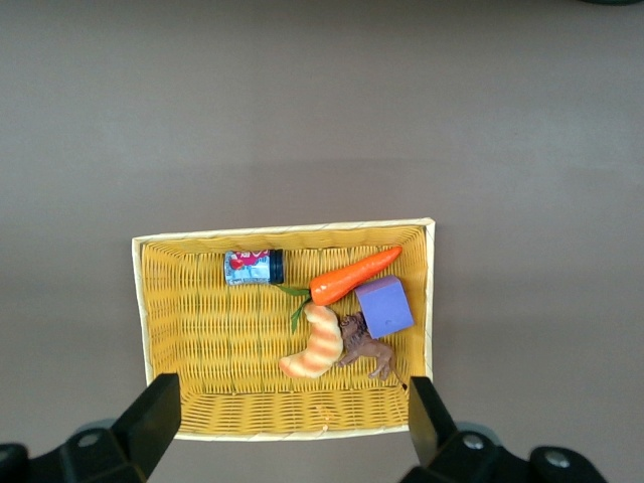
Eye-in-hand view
fingertips to the yellow basket at 213,332, forward component along the tool axis only? [metres]
It's 0.399 metres.
How far does the hand have to reach forward to get level with the croissant at 323,351? [metres]
About 0.366 metres.
Would the tool's pointing direction hit within 0.04 metres of the purple block at 380,297? Reply YES or NO.
NO
Is the carrot at 332,286 less than 0.8 metres away from the gripper tips or not? Reply YES or NO.
YES
Along the gripper's pointing direction, would the purple block at 380,297 lie beyond a 0.2 metres advance? Reply YES or NO.
YES
Is the closest approach of the TCP's axis to the croissant at 323,351 within 0.05 metres? Reply YES or NO.
NO
